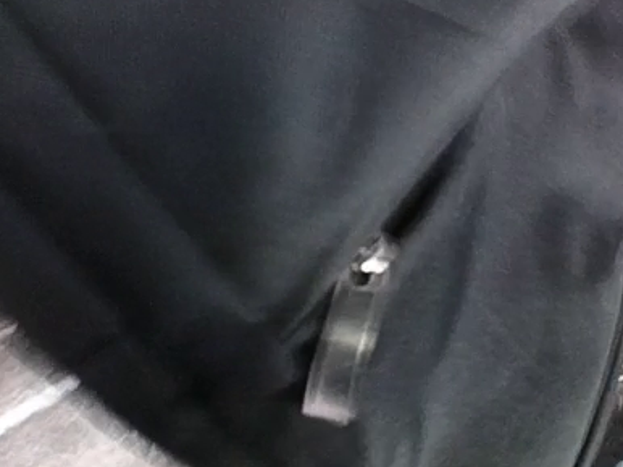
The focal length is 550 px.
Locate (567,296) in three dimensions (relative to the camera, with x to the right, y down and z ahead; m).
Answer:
(0.079, 0.019, 0.158)

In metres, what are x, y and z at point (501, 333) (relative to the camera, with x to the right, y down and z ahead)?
(0.050, 0.027, 0.139)

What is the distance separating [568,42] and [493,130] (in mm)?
55

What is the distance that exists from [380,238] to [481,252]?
39mm

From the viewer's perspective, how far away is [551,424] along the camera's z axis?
0.14 meters

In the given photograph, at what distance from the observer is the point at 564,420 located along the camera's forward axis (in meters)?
0.15

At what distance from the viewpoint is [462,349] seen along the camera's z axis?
0.13 metres

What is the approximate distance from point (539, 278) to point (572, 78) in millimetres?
69

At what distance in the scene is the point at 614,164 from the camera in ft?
0.59

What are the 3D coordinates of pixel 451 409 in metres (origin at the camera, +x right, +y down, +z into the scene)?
(0.035, 0.044, 0.130)

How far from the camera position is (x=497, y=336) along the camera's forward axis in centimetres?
13.9

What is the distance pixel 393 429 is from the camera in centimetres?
11.8

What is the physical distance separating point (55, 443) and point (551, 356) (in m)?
0.16

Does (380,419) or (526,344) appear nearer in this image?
(380,419)

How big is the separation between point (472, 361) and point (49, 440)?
137 mm

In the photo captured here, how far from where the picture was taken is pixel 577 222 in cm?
16.4

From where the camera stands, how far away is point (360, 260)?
10.7cm

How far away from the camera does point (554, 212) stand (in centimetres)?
15.7

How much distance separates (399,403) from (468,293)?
32 mm
